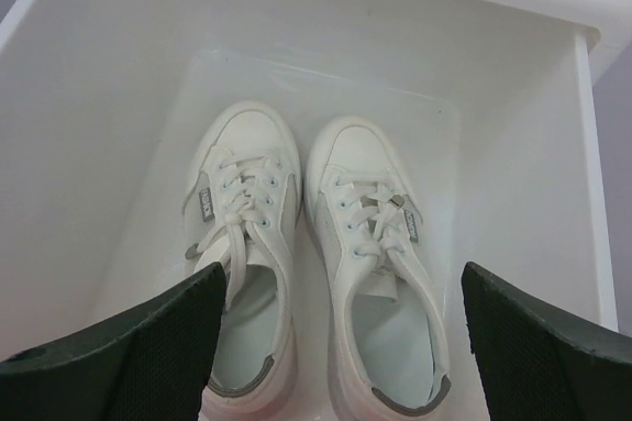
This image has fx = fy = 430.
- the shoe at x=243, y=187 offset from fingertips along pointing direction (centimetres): 11
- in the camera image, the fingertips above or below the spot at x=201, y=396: above
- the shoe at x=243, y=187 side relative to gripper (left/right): left
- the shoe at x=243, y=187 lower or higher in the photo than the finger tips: higher
